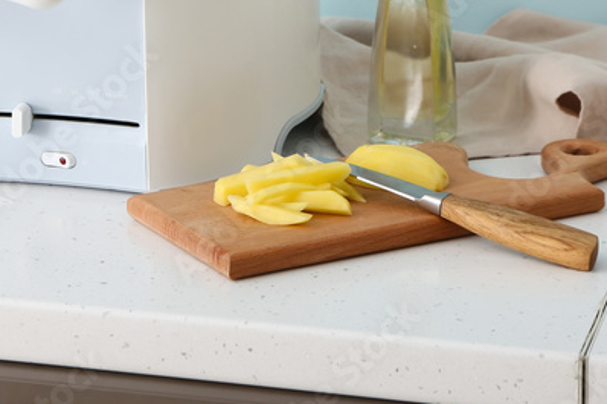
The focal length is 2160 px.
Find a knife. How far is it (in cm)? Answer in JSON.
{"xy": [496, 221], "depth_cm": 115.2}
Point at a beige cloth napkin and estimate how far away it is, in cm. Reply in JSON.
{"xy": [574, 101], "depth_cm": 131.8}
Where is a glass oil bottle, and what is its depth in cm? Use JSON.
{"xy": [412, 48], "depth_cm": 129.4}
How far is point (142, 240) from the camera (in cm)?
118.7
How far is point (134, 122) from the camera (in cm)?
122.0
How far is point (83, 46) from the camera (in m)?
1.22
